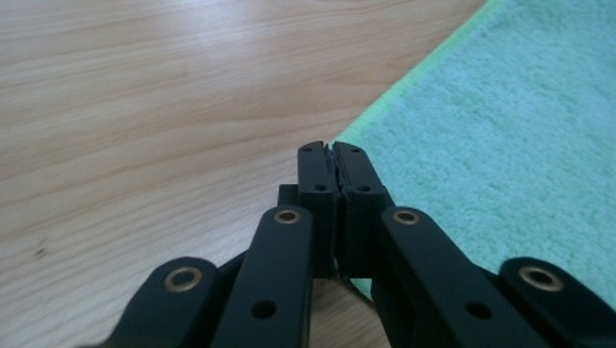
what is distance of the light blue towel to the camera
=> 14.0 cm.
